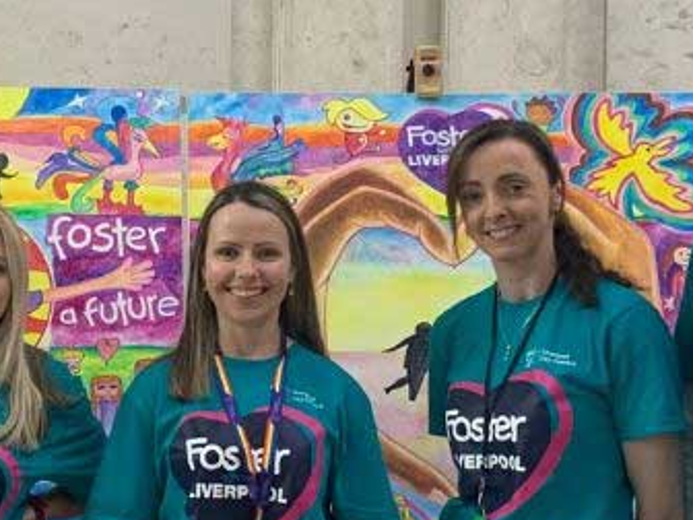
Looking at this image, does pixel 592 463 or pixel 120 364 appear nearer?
pixel 592 463

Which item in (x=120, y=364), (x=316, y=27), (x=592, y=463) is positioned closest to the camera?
(x=592, y=463)

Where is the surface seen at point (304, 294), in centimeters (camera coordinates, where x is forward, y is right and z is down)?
(211, -7, 6)

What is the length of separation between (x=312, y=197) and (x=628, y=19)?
1.26m

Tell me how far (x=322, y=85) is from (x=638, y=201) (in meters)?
0.98

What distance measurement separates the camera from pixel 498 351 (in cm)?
208

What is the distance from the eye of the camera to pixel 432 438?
2873 millimetres

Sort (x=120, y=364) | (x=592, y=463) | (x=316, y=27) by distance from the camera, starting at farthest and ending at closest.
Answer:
(x=316, y=27)
(x=120, y=364)
(x=592, y=463)

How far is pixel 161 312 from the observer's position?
2.83m

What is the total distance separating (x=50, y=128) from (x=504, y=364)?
4.12ft

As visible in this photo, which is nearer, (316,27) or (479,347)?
(479,347)

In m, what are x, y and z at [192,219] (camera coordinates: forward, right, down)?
(2.85, -0.34, -0.09)

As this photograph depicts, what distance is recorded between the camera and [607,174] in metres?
2.92

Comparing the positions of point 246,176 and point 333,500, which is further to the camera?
point 246,176

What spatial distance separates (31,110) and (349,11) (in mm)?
1046

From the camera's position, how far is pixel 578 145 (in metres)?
2.92

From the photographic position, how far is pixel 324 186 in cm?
289

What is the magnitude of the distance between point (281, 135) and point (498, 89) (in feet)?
2.77

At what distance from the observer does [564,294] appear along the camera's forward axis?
81.6 inches

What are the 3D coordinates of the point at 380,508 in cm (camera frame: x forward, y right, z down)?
(204, 5, 39)

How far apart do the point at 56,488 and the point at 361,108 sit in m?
1.16

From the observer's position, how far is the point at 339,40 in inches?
139

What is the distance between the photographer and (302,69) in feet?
11.5
